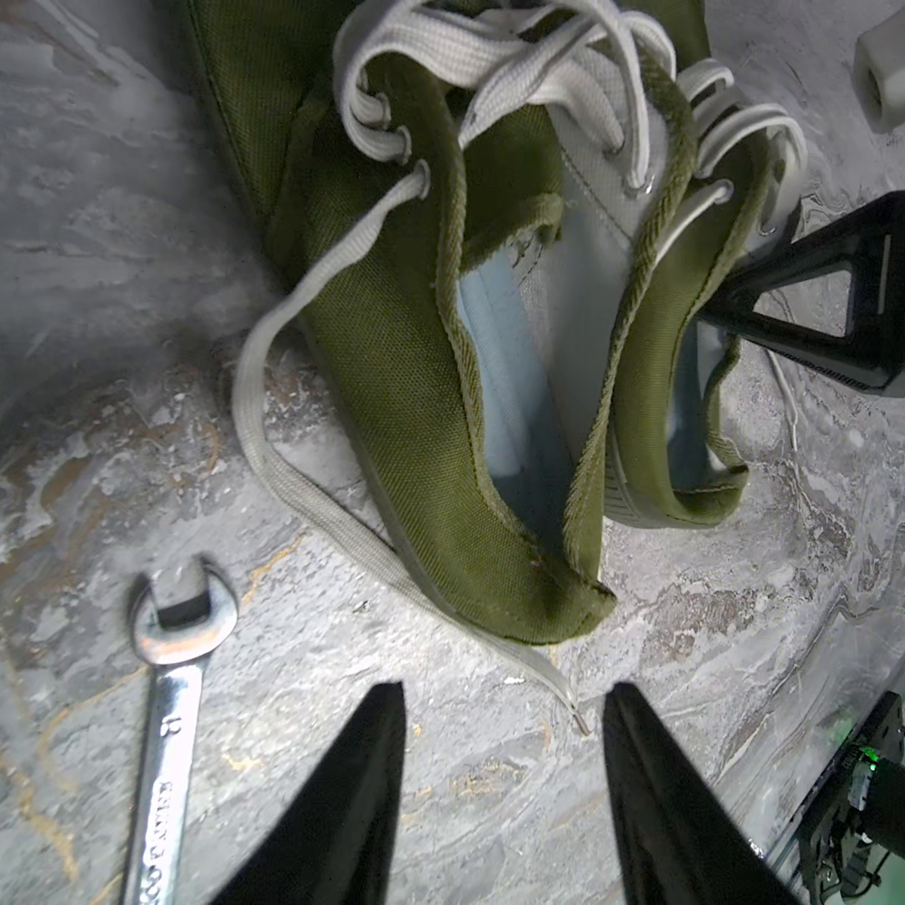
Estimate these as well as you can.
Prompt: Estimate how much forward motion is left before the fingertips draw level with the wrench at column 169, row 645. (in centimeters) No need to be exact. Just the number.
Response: 4

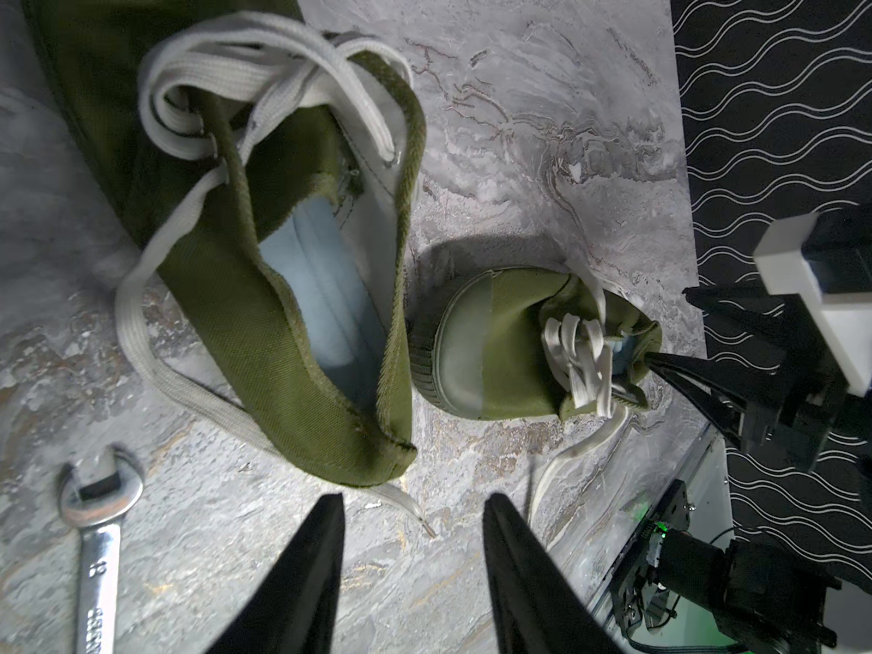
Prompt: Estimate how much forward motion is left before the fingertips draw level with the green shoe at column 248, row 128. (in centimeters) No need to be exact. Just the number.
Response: 6

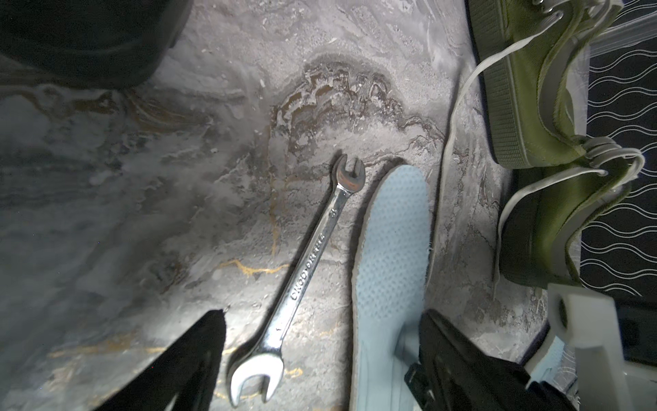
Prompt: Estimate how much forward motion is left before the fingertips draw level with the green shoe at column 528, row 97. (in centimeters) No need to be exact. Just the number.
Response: 19

